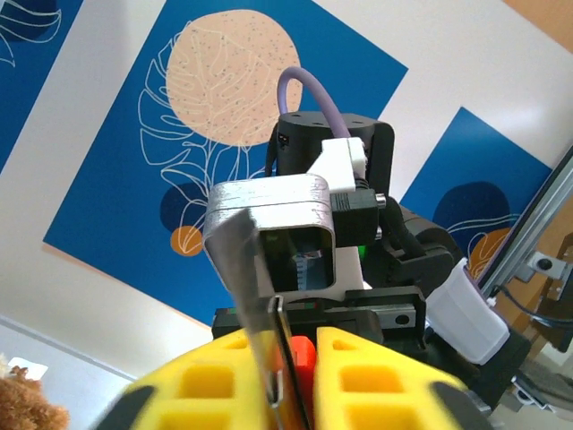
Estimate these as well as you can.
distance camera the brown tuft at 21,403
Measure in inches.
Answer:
15.9 in
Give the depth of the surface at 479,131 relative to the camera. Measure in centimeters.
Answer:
67.0 cm
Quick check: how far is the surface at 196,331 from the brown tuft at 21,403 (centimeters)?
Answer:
32.0 cm
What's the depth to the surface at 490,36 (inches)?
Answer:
25.1 in
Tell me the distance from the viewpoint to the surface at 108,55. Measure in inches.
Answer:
23.4 in
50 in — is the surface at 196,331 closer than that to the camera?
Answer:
Yes
